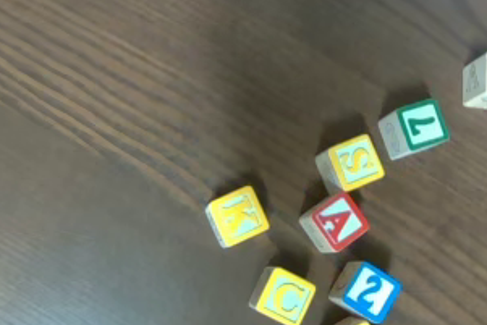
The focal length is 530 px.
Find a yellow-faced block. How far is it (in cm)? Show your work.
Position in the image: (237, 217)
Endpoints: (213, 227), (259, 207)
Span in pixels = √((259 - 213)² + (227 - 207)²) = 50 px
True span ≈ 3.1 cm
Distance from the camera = focal length · true span / span in pixels = 530 · 3.1 / 50 = 32.9 cm
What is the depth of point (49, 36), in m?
0.362
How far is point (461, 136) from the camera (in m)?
0.378
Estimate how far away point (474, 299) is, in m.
0.367
